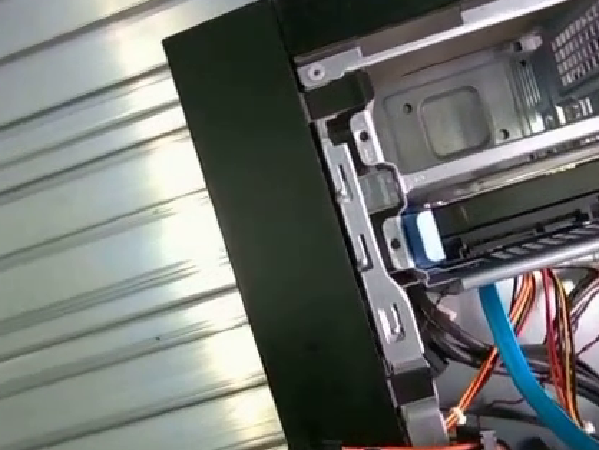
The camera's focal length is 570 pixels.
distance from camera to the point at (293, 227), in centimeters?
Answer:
Roughly 17.3 cm.
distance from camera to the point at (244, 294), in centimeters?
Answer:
Roughly 17.5 cm.
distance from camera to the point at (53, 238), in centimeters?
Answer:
Roughly 36.5 cm.
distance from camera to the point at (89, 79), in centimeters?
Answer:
Roughly 36.2 cm.
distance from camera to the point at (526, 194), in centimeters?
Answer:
Roughly 18.5 cm.
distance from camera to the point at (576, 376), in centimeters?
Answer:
Roughly 27.7 cm.
